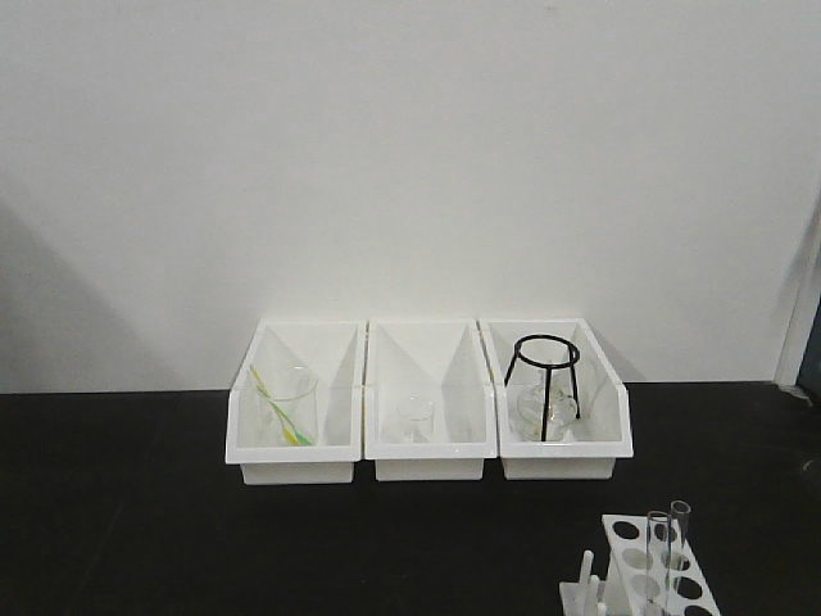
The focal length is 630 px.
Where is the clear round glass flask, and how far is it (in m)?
(527, 425), 0.839 m
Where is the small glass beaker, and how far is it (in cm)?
(417, 411), 88.0 cm
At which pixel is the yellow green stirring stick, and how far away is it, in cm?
(287, 429), 84.0 cm
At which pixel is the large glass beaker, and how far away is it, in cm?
(281, 397), 91.9 cm
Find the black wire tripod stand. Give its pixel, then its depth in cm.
(567, 365), 92.5 cm
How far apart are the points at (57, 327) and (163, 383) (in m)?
0.17
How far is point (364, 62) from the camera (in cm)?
77.0
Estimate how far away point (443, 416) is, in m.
0.88
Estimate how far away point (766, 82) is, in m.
0.79
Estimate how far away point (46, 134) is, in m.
0.79
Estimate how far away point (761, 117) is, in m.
0.81
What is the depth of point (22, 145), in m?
0.79
